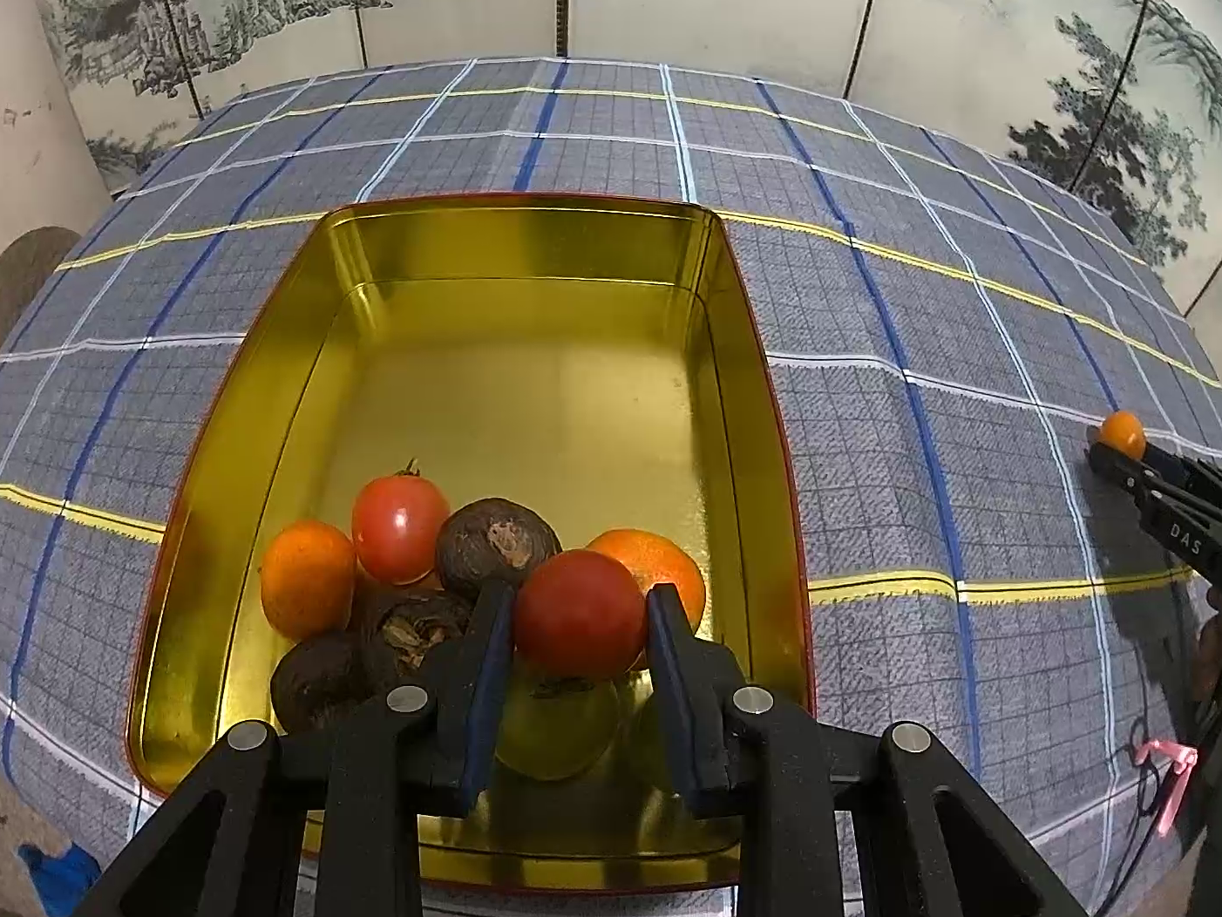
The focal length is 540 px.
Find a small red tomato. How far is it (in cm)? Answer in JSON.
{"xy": [397, 514], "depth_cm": 15.0}
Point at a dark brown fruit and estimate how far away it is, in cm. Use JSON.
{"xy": [494, 538], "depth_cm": 14.7}
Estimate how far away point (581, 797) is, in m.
0.133
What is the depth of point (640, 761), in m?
0.138
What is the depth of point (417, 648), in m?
0.114
